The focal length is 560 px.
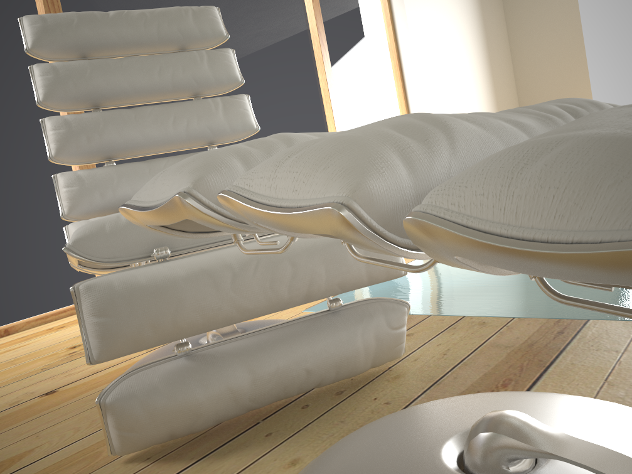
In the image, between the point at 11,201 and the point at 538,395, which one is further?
the point at 11,201

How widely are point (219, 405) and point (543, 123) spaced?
0.65m

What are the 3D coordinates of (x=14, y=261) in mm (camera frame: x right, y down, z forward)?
(-1234, 100, 2273)

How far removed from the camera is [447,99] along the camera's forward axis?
4843 millimetres

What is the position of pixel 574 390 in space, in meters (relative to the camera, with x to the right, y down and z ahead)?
(0.39, 0.23, 0.85)

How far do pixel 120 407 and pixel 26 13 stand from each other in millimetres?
2171

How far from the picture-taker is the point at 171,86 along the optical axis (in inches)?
61.1

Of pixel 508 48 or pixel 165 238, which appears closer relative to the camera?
pixel 165 238

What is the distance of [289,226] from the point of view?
13.5 inches

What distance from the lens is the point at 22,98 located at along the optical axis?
2.33 meters

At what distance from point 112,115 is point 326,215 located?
1.29 meters

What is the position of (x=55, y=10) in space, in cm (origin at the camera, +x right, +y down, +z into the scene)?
(-116, -100, 244)

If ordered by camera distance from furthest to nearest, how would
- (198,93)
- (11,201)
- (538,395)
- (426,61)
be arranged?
(426,61), (11,201), (198,93), (538,395)

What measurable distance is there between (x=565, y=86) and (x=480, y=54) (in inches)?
40.8

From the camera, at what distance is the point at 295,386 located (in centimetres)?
96

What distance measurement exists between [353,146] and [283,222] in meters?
0.06

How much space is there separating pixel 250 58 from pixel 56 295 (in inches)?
69.9

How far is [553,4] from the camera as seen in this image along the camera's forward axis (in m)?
5.64

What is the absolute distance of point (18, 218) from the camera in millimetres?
2294

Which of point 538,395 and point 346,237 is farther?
point 538,395

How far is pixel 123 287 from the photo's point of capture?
0.82 meters

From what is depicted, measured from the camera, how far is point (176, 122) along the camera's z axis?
1492mm

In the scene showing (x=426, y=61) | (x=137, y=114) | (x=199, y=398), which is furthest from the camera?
(x=426, y=61)
